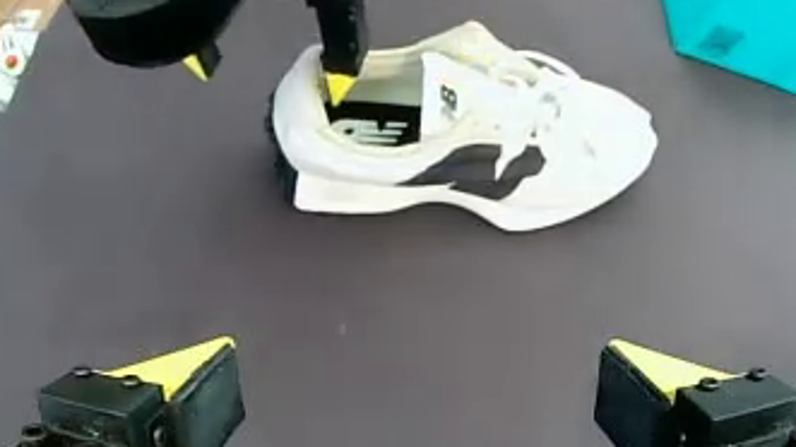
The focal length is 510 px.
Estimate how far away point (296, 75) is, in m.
0.287
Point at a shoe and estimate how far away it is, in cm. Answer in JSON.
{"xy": [474, 126], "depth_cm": 30.1}
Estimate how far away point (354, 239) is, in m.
0.357
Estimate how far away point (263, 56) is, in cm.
41.0
